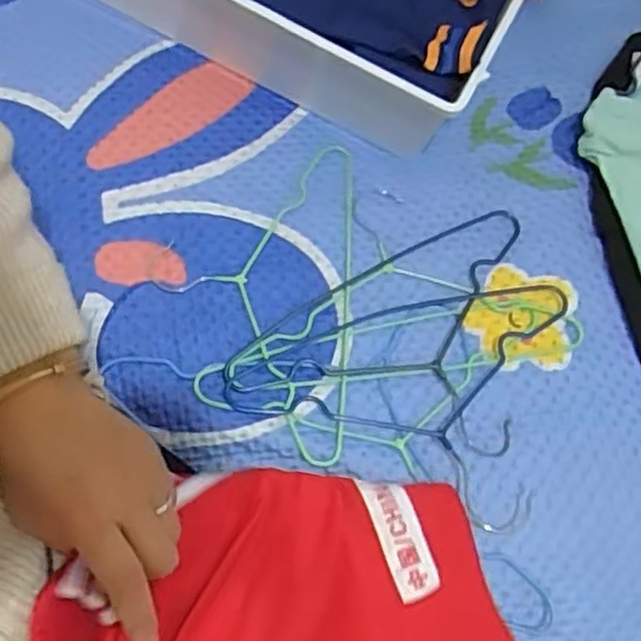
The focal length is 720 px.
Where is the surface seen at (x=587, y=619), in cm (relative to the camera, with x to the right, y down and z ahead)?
(19.3, 21.9, 55.9)

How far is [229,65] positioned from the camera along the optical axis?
661mm

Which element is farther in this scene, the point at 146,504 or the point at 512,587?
the point at 512,587

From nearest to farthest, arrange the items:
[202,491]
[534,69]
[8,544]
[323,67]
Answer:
[8,544] < [202,491] < [323,67] < [534,69]

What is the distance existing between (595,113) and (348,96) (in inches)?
8.76

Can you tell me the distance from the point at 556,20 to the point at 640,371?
13.50 inches

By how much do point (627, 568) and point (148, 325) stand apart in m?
0.41

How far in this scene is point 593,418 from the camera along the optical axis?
0.59 m

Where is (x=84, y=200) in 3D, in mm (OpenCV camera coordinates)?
(-204, -104, 605)

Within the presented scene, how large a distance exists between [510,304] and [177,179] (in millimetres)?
302

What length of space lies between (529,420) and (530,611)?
140 mm

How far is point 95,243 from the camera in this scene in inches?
23.22

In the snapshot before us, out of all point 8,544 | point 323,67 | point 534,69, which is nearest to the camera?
point 8,544

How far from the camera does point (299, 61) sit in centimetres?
60.6

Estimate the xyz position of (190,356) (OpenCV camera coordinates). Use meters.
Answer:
(-0.106, 0.030, 0.583)

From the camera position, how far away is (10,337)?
0.35 m

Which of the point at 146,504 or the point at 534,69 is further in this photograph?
the point at 534,69

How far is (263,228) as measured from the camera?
61.9 cm

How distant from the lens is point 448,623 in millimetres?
507

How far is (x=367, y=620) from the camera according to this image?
0.49 metres

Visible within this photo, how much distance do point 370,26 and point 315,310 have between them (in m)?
0.23

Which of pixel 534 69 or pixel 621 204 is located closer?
pixel 621 204

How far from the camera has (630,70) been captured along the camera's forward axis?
67.6 centimetres
